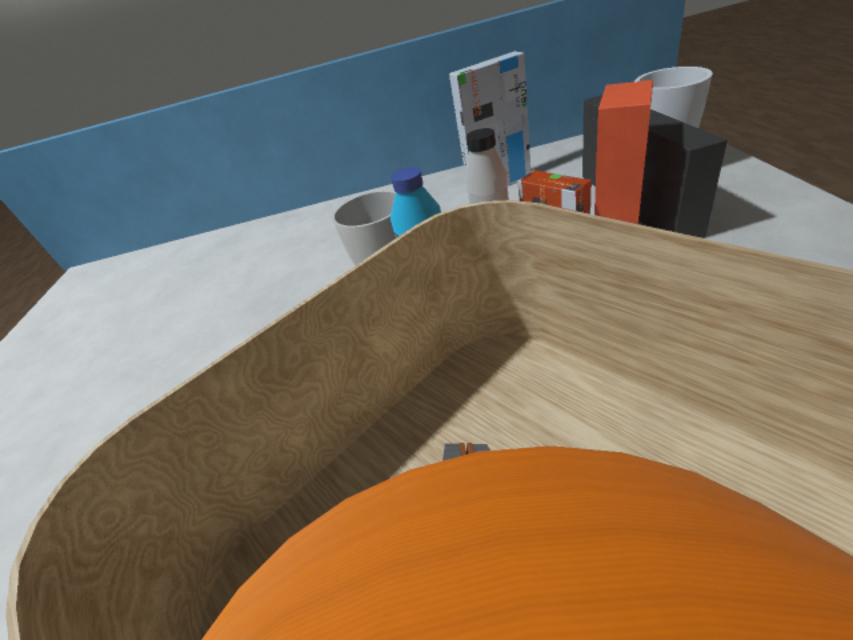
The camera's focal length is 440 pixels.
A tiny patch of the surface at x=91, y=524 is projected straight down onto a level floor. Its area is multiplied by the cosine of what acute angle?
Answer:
90 degrees
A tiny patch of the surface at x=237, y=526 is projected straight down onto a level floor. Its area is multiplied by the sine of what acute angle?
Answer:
0 degrees
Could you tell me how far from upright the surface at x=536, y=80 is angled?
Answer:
0 degrees
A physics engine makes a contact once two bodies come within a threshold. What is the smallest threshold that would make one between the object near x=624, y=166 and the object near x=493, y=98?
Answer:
17.6 cm
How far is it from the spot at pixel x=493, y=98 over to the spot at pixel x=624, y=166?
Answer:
24.3 cm
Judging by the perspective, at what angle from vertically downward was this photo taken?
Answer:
51 degrees
